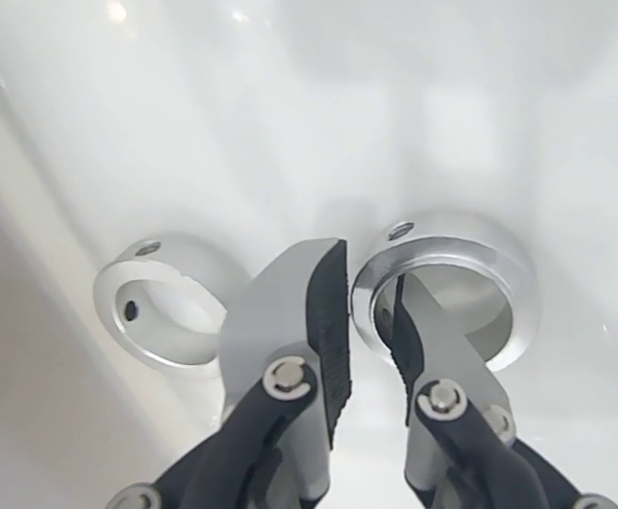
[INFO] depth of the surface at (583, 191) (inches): 4.0
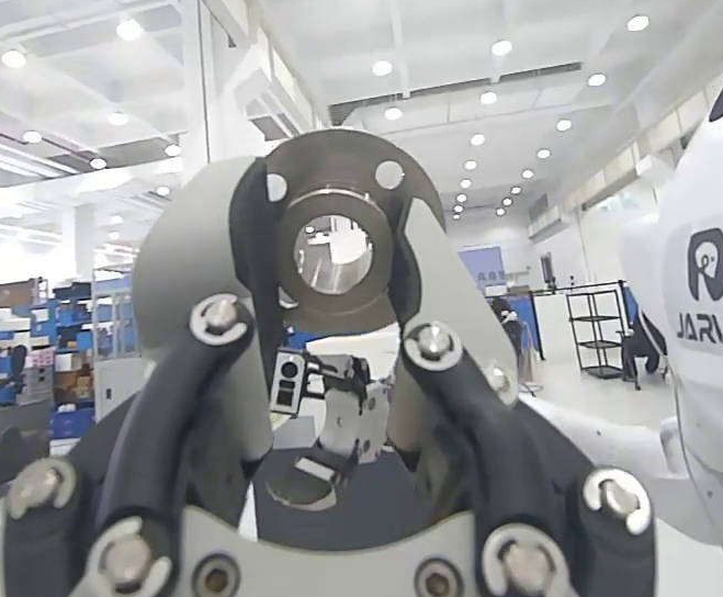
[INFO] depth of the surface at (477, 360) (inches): 3.6
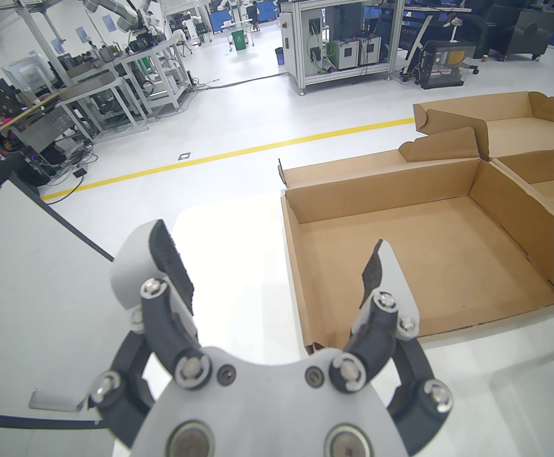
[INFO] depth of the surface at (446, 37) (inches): 79.6
